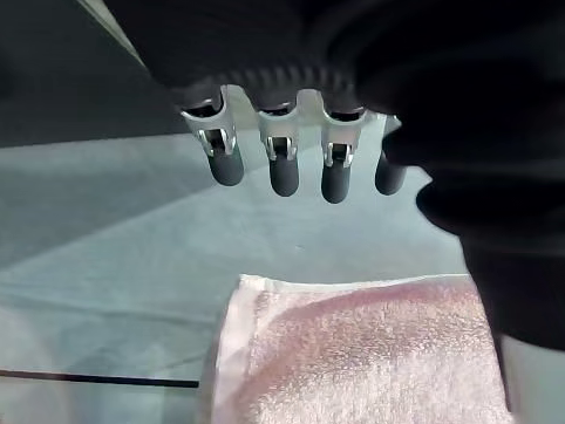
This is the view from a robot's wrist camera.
(1) Work out how far point column 73, row 154 is from the camera's viewpoint.
Solution: around 13.0 inches
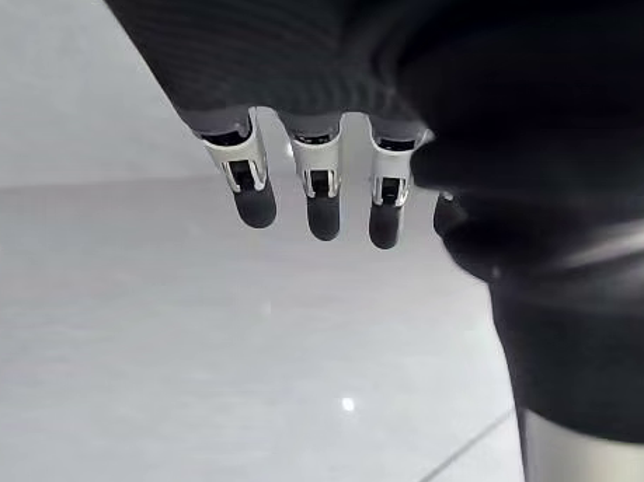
(2) Work out how far point column 187, row 353 is from the camera's viewpoint.
Solution: around 31.4 inches
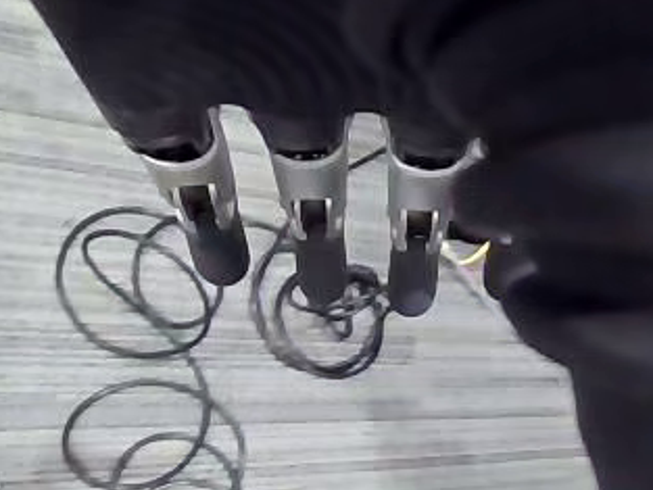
(3) Work out how far point column 443, row 219 is from the camera's viewpoint.
Solution: around 5.4 inches
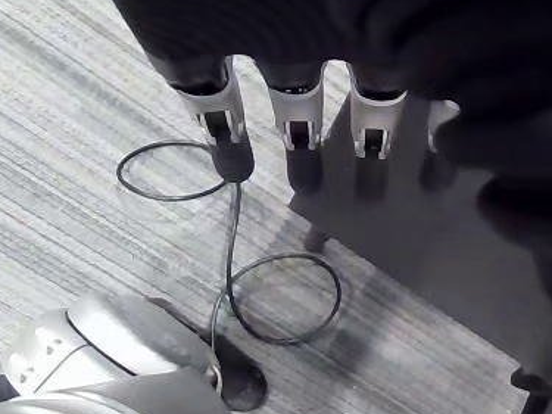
(4) Work out how far point column 487, row 372 is from the camera's viewpoint.
Solution: around 24.1 inches
